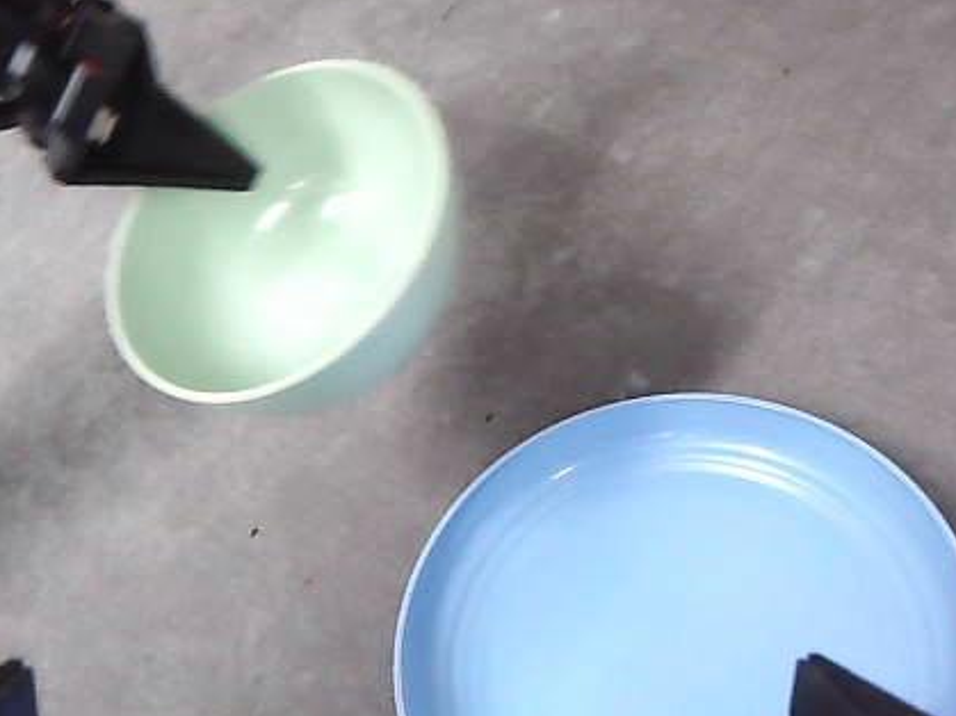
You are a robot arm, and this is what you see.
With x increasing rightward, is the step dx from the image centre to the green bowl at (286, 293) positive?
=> no
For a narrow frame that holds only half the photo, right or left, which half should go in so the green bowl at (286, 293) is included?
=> left
